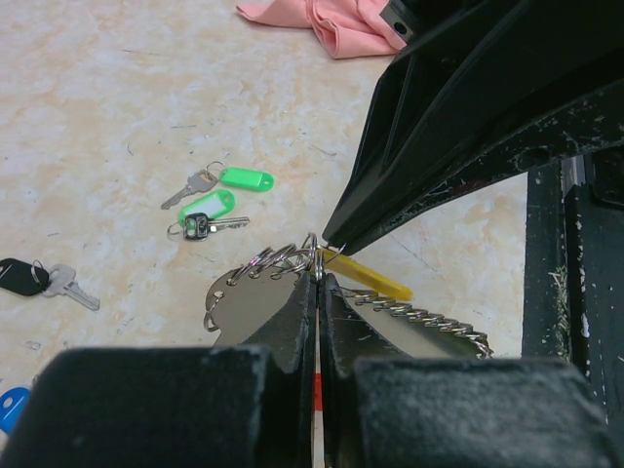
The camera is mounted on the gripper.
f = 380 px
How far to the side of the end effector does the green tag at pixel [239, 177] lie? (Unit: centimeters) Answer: 7.1 centimetres left
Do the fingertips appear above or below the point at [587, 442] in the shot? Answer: above
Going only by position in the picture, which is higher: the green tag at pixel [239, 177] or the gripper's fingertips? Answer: the green tag at pixel [239, 177]
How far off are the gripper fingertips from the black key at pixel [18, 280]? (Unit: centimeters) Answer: 24.7 centimetres
